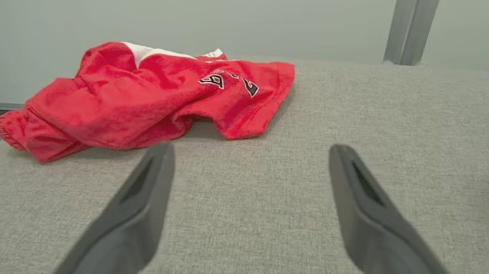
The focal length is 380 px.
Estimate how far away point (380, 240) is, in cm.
7.6
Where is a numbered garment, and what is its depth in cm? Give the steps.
Pixel: (132, 84)
Endpoints: (23, 108), (294, 76)
Span in the image = √((294 − 23)² + (108 − 76)²) = 273 px
Actual span ≈ 24.1 cm
Distance from the camera = focal length × actual span ÷ span in the image = 380 × 24.1 ÷ 273 = 33.5 cm
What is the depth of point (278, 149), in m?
0.311
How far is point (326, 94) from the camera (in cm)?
38.5
